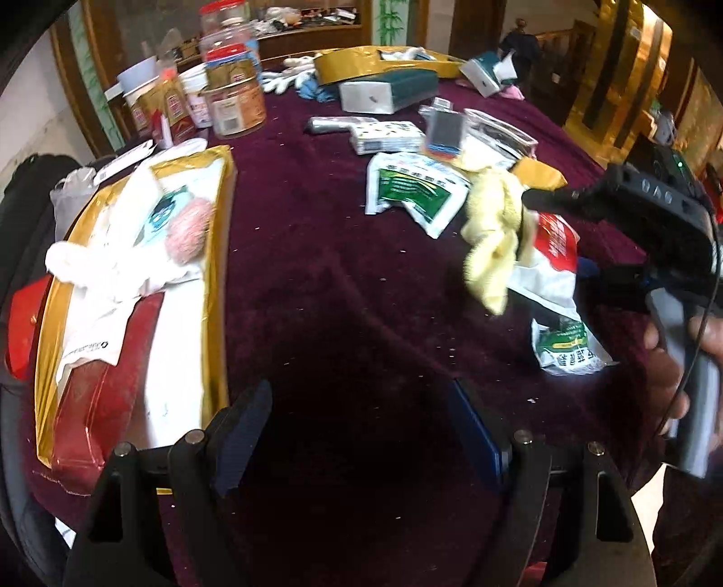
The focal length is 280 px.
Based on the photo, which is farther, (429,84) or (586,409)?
(429,84)

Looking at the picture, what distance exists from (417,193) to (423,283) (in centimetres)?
7.4

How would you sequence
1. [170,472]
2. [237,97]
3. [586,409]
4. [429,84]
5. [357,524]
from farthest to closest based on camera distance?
1. [429,84]
2. [237,97]
3. [586,409]
4. [357,524]
5. [170,472]

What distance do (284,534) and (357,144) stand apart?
319 mm

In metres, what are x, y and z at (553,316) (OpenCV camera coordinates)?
(0.134, 0.008, 0.157)

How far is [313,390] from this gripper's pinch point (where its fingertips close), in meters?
0.035

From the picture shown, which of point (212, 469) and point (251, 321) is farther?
point (251, 321)

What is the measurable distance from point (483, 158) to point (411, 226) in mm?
134

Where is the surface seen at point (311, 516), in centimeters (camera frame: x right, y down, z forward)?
(-2.5, 11.2, 11.5)

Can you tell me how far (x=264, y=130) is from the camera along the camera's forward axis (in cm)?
30.3

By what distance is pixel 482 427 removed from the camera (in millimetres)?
77

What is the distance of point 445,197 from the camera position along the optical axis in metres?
0.197

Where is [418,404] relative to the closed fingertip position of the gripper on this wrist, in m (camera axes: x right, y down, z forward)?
(0.034, 0.021, 0.016)

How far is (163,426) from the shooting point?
13.4 cm

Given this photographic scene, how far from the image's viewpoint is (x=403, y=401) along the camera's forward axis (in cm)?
14.8

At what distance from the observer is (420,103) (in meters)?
0.348

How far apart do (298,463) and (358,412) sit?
0.044 meters

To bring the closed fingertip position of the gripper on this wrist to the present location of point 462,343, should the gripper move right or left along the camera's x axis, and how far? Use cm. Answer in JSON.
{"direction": "right", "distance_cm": 6.5}

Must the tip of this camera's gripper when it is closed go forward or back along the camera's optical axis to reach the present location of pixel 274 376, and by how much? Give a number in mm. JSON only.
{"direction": "forward", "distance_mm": 23}

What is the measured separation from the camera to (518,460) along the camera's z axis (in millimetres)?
61

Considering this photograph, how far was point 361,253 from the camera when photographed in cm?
19.7

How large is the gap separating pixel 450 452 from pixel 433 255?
0.441ft

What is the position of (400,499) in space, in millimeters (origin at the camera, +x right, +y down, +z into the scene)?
(22, 103, 120)

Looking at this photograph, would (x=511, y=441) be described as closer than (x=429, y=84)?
Yes

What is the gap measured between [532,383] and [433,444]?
0.077 metres

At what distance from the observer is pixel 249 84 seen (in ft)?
0.814

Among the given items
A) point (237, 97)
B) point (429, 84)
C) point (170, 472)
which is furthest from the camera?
point (429, 84)
